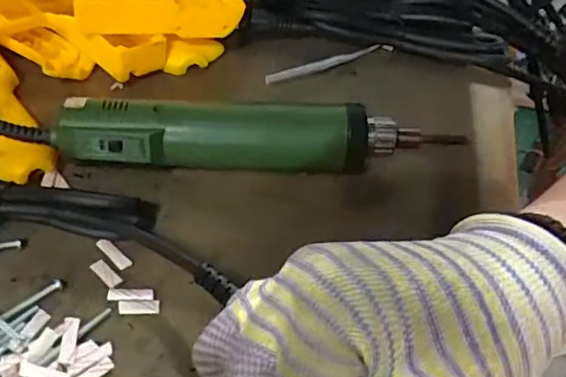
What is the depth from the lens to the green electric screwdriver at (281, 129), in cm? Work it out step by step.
Opposite edges: (49, 132), (466, 143)
Physical size across the view ≈ 25.2 cm
Size in the image = √((466 − 49)² + (143 − 132)²) = 417 px
Focal length ≈ 580 px
Depth = focal length × physical size / size in the image = 580 × 25.2 / 417 = 35.1 cm
